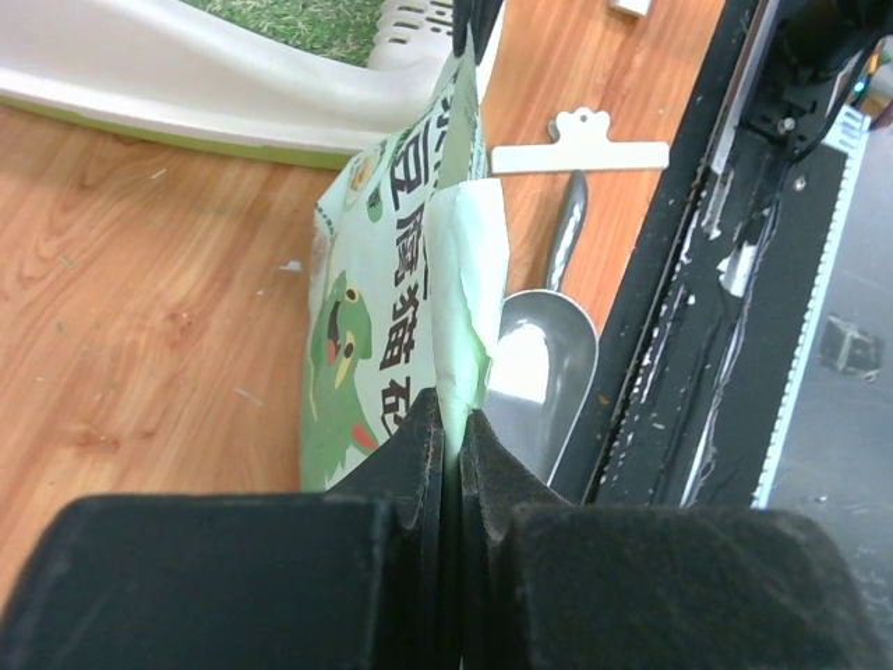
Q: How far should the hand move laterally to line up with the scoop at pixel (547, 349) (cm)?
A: Right by 6.4 centimetres.
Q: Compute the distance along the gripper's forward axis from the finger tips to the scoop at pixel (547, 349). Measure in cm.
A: Approximately 16.7 centimetres.
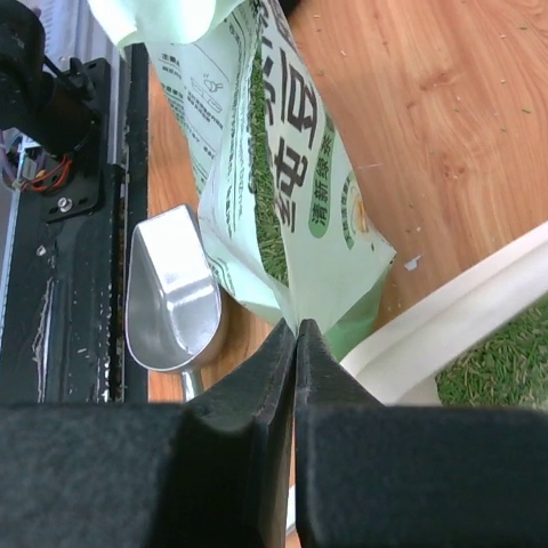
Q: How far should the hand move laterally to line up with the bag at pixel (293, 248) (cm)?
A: Left by 0.2 centimetres.
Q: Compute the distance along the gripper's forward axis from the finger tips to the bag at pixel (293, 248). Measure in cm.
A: Approximately 2.5 centimetres.
